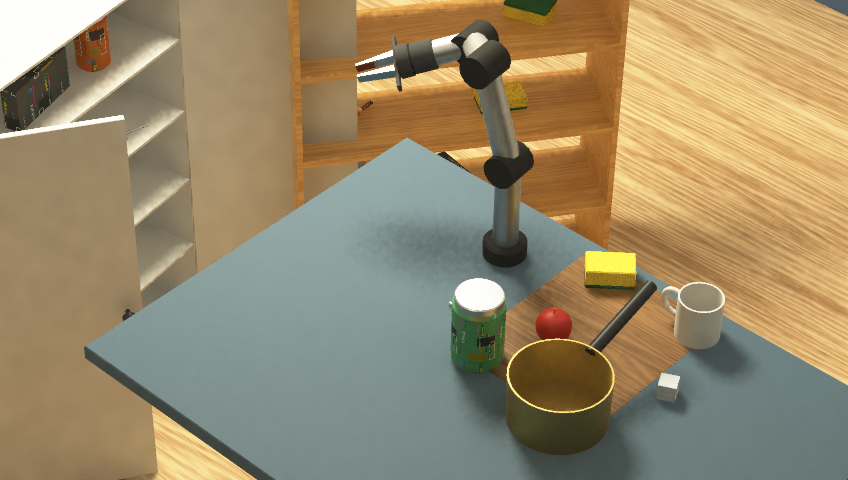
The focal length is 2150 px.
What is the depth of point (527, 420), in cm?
334.9
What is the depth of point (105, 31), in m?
4.260
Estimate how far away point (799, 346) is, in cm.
478.9
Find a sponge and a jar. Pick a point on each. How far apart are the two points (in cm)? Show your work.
Sponge: at (610, 270), depth ≈ 366.1 cm
Jar: at (478, 325), depth ≈ 344.3 cm
Gap in the image plane ≈ 24.6 cm
Depth gap = 366.1 − 344.3 = 21.8 cm
Straight-line distance = √(gap in the image plane² + depth gap²) = √(24.6² + 21.8²) = 32.9 cm
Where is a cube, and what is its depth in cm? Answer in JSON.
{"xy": [668, 387], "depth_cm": 345.2}
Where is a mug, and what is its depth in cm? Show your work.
Pixel: (696, 314)
Edges: (693, 283), (693, 347)
Apparent size = 347 − 283 = 64 px
Real size ≈ 10.7 cm
Distance = focal length × real size / apparent size = 2150 × 10.7 / 64 = 359.5 cm
